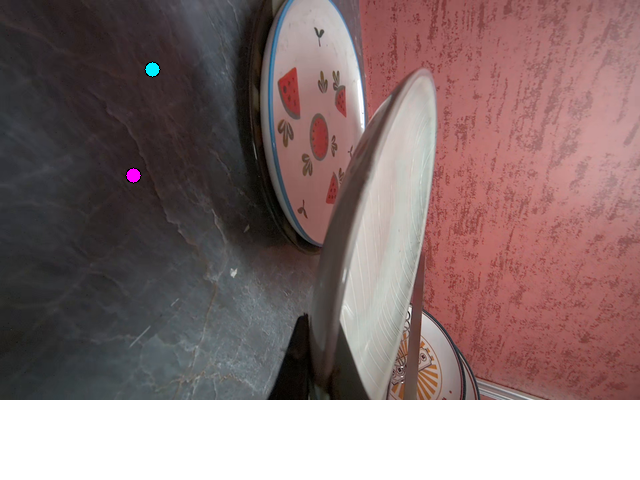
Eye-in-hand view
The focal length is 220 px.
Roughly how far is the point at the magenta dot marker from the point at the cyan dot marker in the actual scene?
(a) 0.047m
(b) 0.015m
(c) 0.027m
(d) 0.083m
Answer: (a)
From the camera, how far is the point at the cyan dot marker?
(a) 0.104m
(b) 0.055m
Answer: (a)
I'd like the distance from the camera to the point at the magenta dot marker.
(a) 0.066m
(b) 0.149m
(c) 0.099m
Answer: (c)
